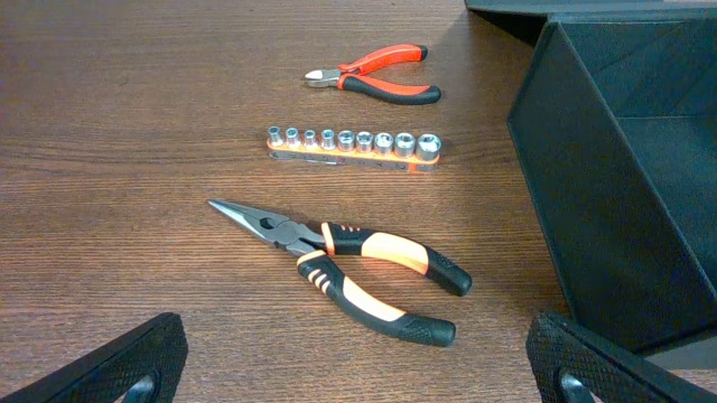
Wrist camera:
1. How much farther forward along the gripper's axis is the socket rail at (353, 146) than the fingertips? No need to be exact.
17 cm
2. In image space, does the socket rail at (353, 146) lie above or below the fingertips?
above
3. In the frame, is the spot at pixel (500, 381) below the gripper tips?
yes
